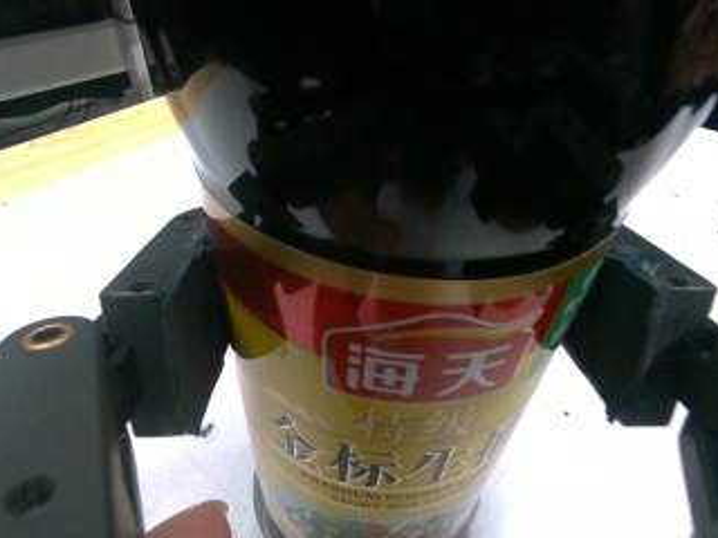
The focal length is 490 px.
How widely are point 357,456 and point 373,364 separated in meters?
0.02

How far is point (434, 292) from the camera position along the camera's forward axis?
0.203 ft

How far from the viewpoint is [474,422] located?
0.08m

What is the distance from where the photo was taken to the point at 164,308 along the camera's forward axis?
0.07 m

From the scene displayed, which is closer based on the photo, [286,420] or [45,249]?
[286,420]

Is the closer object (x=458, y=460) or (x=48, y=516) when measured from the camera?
(x=48, y=516)

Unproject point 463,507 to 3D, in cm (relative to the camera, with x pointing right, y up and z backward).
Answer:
(2.3, -5.3, -10.7)

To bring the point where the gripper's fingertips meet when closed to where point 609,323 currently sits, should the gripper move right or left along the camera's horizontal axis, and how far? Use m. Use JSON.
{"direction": "right", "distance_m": 0.040}

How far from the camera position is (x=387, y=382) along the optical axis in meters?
0.07

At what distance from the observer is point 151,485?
19.4 cm

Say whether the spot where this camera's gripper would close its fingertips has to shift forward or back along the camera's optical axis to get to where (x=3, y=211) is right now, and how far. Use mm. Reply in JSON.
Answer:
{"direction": "forward", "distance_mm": 189}

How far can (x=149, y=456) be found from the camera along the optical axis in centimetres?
20.4

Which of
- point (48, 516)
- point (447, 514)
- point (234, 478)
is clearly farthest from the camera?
point (234, 478)

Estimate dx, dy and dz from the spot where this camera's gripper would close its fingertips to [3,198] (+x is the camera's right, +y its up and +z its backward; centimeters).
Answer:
(-23.2, 4.1, -20.2)

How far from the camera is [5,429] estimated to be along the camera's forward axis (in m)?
0.06

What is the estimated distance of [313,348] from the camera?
7.2 centimetres

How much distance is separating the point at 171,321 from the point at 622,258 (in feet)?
0.25

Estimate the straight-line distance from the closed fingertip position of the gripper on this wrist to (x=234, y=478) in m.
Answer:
0.15

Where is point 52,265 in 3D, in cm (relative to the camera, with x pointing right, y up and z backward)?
(-17.4, 0.2, -27.6)

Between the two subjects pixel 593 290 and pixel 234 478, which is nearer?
pixel 593 290

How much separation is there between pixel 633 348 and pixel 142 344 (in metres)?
0.08

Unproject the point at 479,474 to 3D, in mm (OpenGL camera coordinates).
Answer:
(24, -41, -98)

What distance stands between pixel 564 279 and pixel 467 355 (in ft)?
0.06

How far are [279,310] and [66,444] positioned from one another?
30 mm

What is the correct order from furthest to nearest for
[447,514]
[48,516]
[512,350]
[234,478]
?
1. [234,478]
2. [447,514]
3. [512,350]
4. [48,516]

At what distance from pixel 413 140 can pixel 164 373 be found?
5.5 cm

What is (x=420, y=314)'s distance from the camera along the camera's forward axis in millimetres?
64
